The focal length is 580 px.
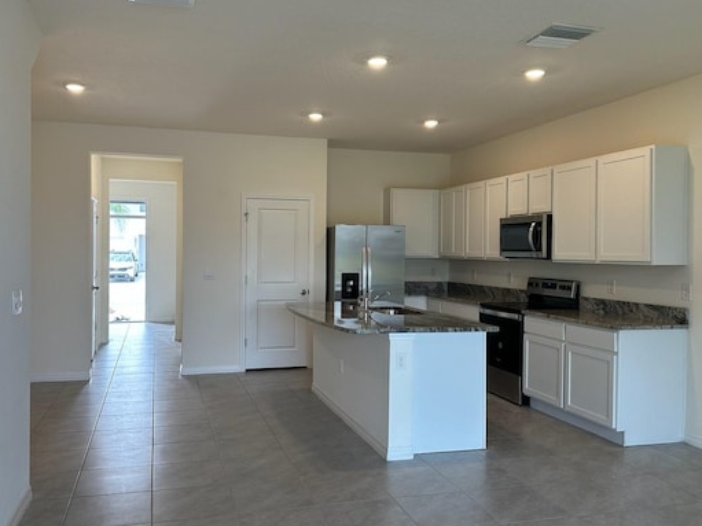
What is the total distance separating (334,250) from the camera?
6607 millimetres

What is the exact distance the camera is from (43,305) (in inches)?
229

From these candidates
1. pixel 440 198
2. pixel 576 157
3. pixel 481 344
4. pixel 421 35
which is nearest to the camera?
pixel 421 35

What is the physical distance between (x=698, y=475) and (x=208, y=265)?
474cm

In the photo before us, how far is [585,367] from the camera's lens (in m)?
4.48

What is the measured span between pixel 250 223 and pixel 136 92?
2.14m

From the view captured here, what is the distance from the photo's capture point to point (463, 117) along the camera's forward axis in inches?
221

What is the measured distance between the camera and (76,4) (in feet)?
9.88

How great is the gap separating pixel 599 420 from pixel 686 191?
179 cm

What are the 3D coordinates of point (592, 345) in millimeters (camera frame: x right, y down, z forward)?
(1792, 613, 4409)

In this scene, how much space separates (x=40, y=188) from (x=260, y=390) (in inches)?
120

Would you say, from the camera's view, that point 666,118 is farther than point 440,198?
No

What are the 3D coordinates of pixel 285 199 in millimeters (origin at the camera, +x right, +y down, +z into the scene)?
(-761, -725, 6604)

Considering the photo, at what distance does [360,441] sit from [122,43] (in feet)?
10.4

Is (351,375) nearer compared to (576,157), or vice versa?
(351,375)

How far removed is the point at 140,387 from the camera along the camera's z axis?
18.8 feet

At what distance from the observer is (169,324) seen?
10792 millimetres

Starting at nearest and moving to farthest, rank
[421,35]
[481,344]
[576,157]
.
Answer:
[421,35] < [481,344] < [576,157]

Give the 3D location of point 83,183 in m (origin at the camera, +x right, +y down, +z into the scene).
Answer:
(-2.79, -0.83, 5.88)

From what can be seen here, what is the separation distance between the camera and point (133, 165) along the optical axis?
8.42m

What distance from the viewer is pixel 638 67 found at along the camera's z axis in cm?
410

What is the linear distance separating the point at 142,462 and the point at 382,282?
364 cm

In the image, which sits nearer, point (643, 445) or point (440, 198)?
point (643, 445)
